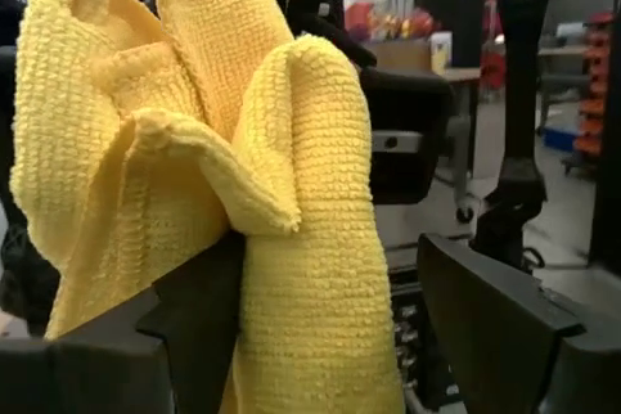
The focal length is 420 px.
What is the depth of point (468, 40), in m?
2.939
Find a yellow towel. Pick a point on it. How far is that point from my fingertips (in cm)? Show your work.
Where the fingertips would meet: at (336, 260), depth ≈ 11.0 cm
Yellow towel: at (193, 133), depth ≈ 8.5 cm
Ahead = object depth - fingertip depth = 8.5 - 11.0 = -2.5 cm
Right of the fingertips ≈ -3.1 cm
Down from the fingertips ≈ -3.0 cm
Distance = √(ahead² + right² + down²) = √((-2.5)² + (-3.1)² + (-3.0)²) = 5.0 cm
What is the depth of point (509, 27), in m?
0.547
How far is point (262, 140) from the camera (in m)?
0.096
